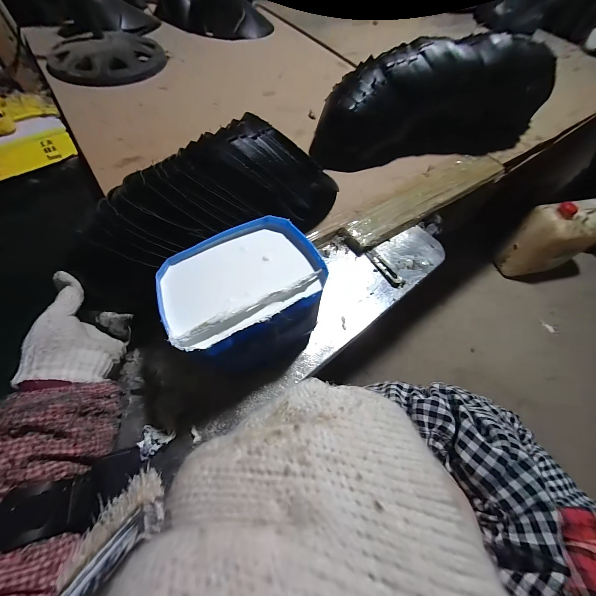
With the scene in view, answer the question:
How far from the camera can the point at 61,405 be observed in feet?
0.726

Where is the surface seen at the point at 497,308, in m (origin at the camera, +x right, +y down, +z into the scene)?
(0.986, 0.053, 1.259)

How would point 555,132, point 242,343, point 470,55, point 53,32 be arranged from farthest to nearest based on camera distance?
point 53,32 > point 555,132 > point 470,55 > point 242,343

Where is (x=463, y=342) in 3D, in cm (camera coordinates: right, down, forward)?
(84.2, 22.7, 130.0)

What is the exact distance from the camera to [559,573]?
98 millimetres

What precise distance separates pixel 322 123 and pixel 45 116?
2.195 feet

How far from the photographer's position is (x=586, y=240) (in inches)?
45.56

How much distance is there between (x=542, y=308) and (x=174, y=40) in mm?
2011

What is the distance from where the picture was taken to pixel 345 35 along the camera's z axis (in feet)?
3.033

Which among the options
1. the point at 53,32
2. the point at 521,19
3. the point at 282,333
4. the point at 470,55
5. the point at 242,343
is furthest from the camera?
the point at 521,19

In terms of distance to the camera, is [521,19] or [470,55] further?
[521,19]

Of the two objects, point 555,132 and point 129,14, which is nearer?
point 555,132

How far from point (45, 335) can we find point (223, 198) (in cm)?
24.3

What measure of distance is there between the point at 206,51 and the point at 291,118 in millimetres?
444

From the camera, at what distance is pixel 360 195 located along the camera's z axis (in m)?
0.542

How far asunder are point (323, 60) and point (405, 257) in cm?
77.0

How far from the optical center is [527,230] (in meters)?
1.214

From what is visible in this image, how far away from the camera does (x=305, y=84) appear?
747mm

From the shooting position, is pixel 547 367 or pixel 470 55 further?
pixel 547 367

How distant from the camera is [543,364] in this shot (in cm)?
112.3

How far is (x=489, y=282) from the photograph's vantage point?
1.334 m

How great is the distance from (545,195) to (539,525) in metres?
1.640

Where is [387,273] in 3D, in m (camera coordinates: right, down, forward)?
(0.164, -0.046, 0.468)
